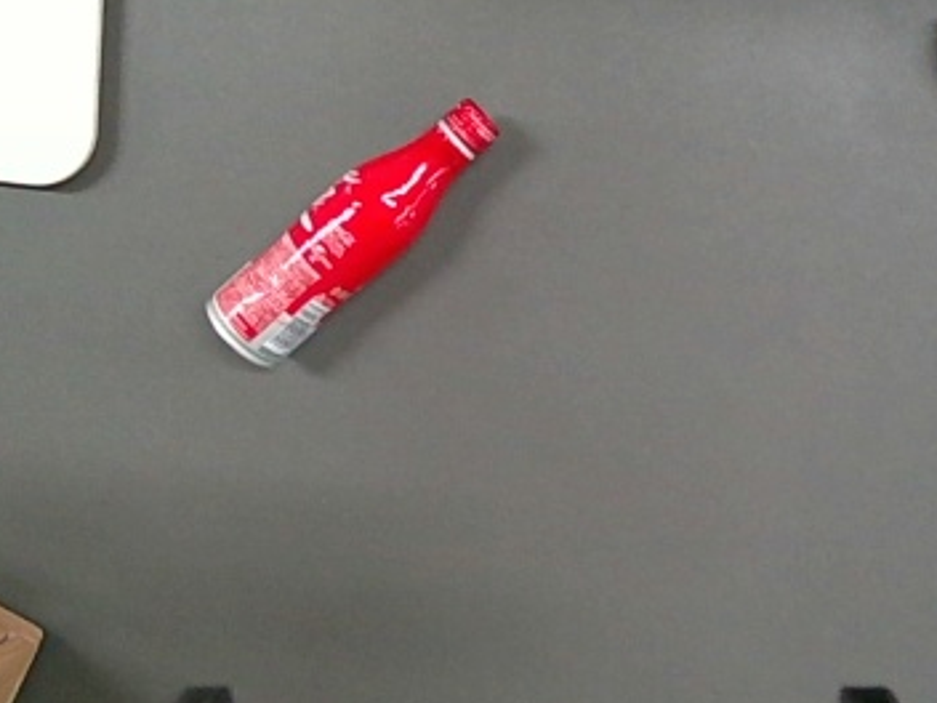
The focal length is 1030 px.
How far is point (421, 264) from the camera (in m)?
0.599
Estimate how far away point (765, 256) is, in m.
0.587
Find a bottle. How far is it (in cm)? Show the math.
Position in the image: (368, 219)
Edge pixels: (229, 344), (485, 112)
Size in the image = √((485 - 229)² + (344 - 112)²) = 345 px
Real size ≈ 19.6 cm
Distance = focal length · real size / size in the image = 1030 · 19.6 / 345 = 58.5 cm
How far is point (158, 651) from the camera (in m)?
0.631
